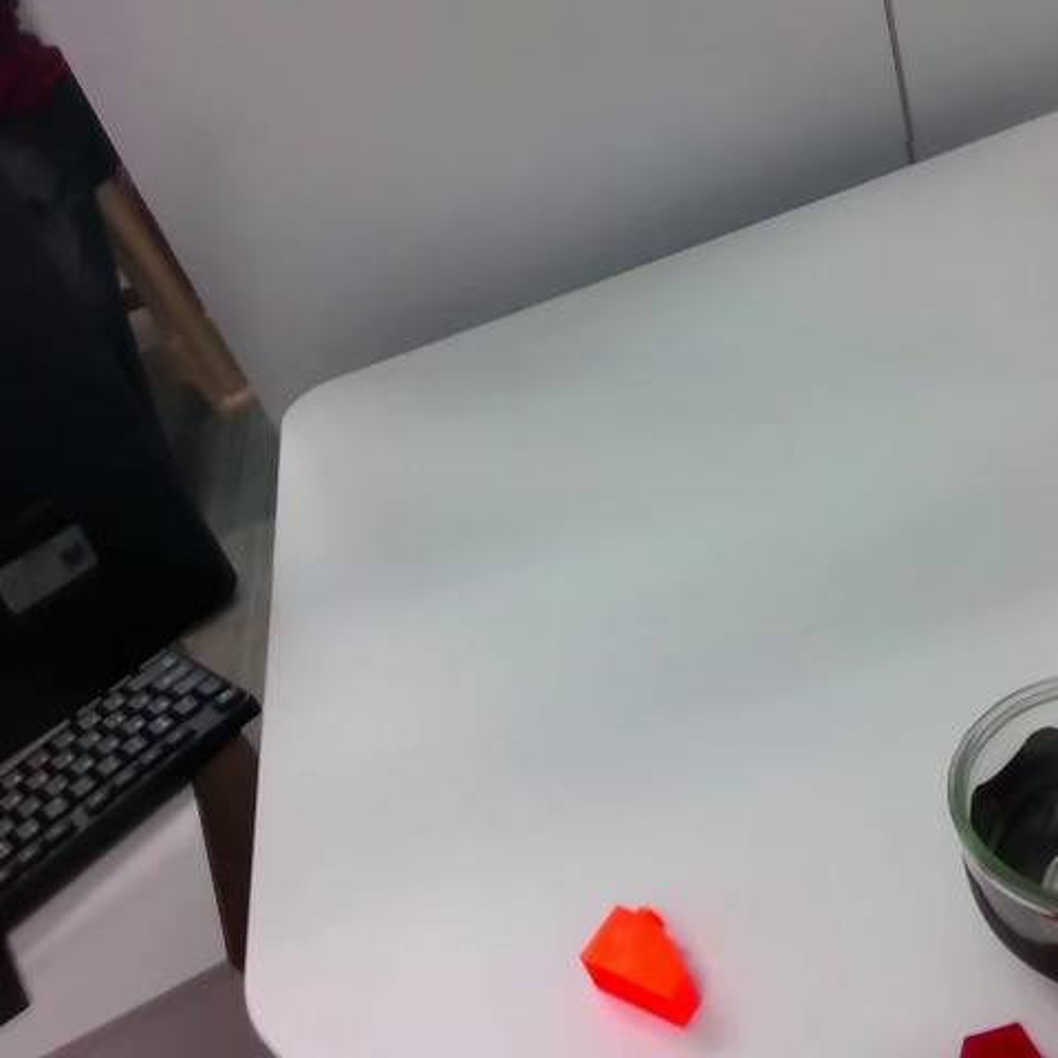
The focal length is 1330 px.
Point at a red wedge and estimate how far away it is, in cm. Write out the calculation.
Pixel: (642, 966)
Edges: (601, 931), (698, 1003)
Size in the image = √((698 - 601)² + (1003 - 931)²) = 121 px
True size ≈ 3.3 cm
Distance from the camera = focal length × true size / size in the image = 1330 × 3.3 / 121 = 36.3 cm
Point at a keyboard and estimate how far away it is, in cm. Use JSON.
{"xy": [69, 772], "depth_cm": 80.6}
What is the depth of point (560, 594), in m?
0.513
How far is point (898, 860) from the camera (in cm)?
37.6
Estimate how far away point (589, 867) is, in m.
0.405
